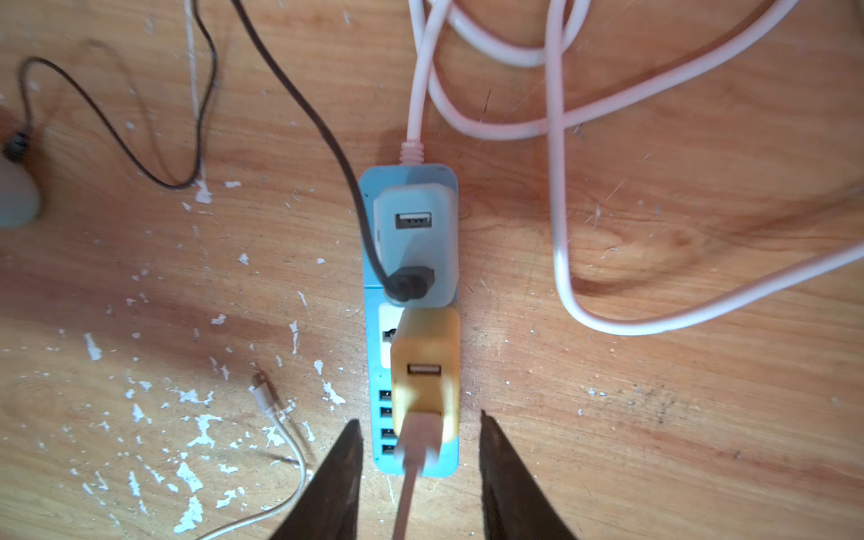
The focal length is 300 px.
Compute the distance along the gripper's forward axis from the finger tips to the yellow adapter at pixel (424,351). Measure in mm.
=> 21 mm
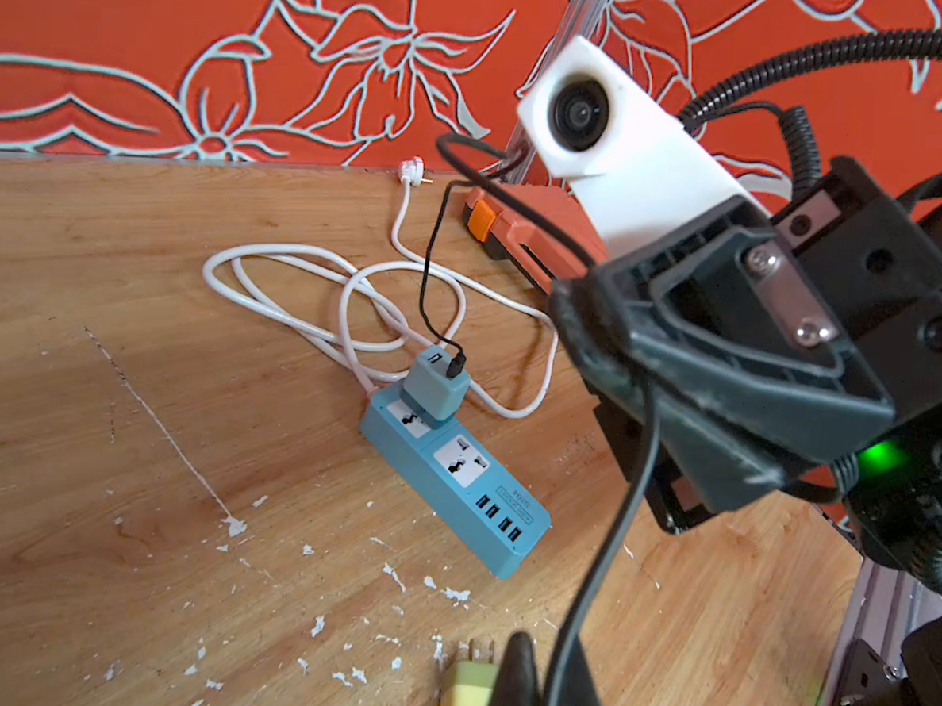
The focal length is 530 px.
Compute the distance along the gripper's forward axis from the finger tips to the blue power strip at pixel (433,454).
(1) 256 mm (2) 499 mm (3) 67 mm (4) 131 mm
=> 1
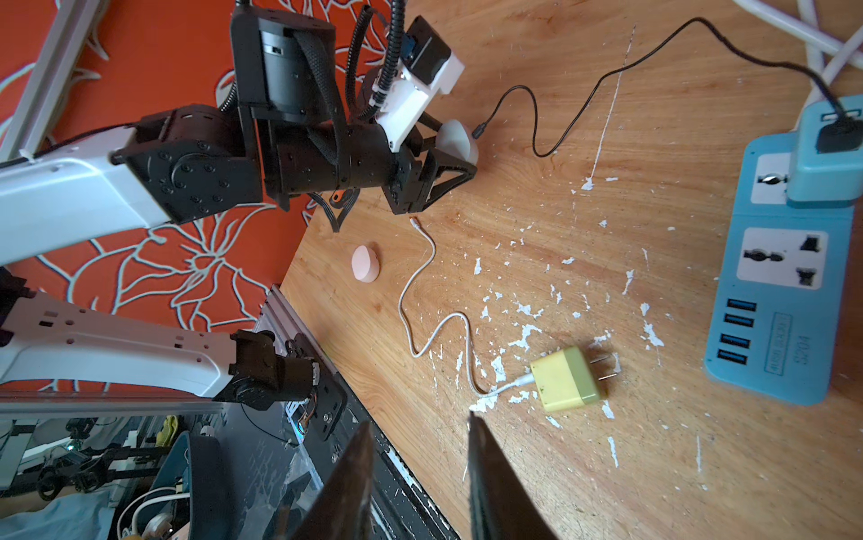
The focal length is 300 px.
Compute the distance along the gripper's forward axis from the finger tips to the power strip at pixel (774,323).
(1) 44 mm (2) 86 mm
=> 2
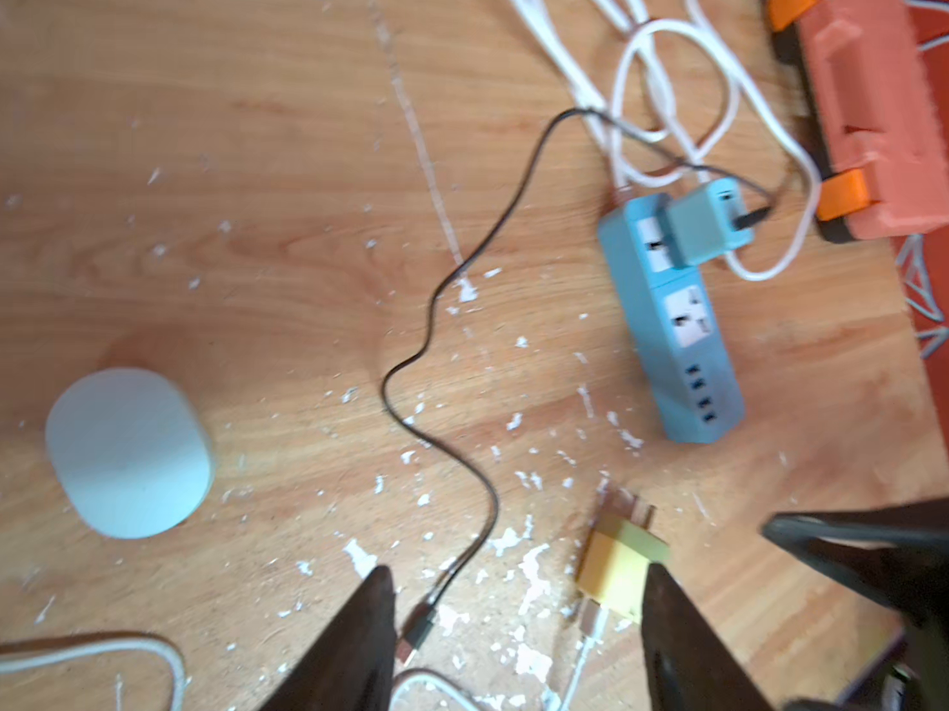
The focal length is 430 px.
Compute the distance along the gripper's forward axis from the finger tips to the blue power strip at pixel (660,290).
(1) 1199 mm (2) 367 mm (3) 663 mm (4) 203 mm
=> 4
